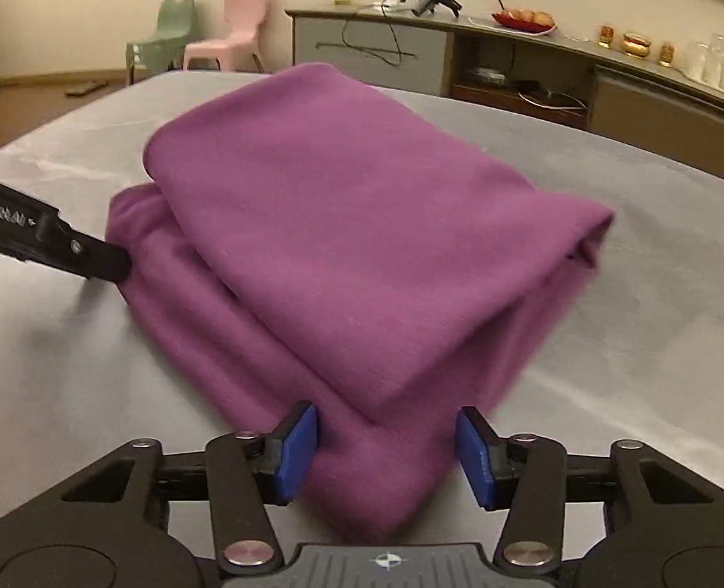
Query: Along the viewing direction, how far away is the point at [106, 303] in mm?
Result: 221 mm, roughly.
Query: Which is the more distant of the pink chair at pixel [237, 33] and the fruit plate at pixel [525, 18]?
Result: The pink chair, by depth.
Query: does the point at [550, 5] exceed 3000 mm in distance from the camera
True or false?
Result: False.
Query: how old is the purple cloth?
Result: The photo can't tell me how old the cloth is.
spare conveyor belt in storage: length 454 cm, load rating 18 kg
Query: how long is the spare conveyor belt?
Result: The spare conveyor belt is 454 cm long.
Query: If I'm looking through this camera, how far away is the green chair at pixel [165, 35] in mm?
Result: Estimated at 2070 mm.
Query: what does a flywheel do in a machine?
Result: It stores rotational energy and smooths out changes in speed.
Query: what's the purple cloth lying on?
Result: A grey table
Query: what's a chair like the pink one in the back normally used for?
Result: It's normally used for sitting on.
